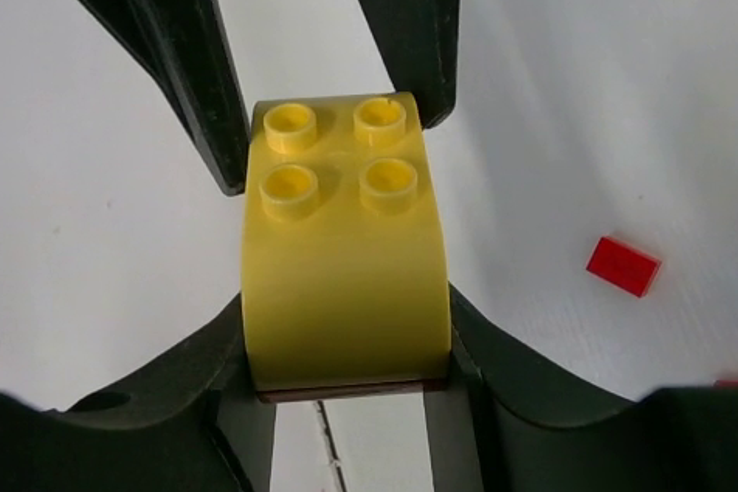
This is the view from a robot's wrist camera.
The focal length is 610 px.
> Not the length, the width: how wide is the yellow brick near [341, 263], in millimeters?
31
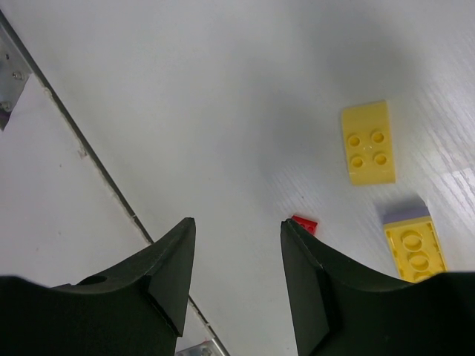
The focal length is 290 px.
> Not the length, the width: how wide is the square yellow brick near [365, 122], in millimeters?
31
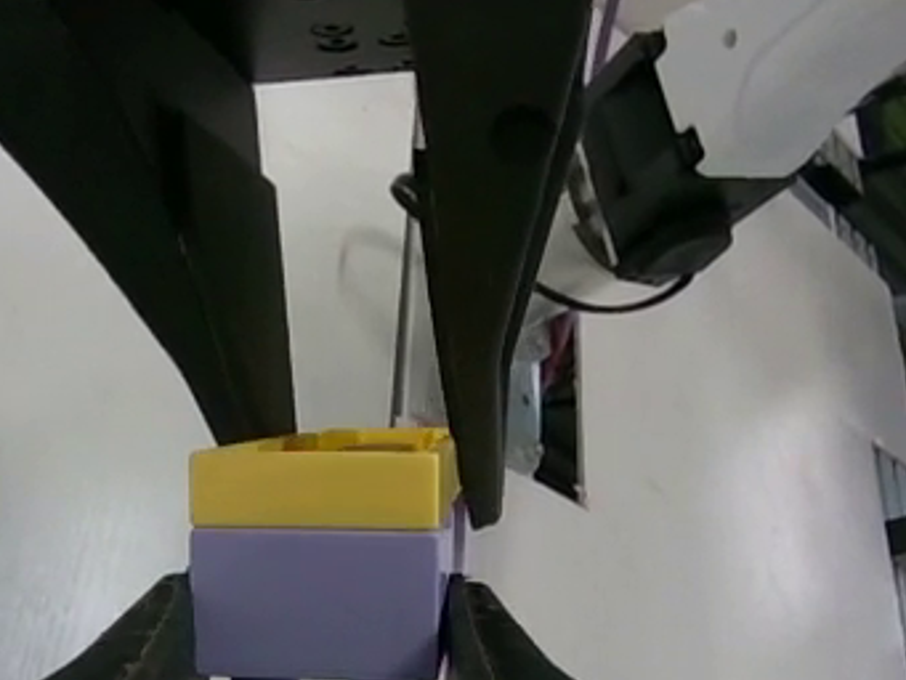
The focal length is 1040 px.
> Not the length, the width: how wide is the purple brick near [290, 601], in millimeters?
19
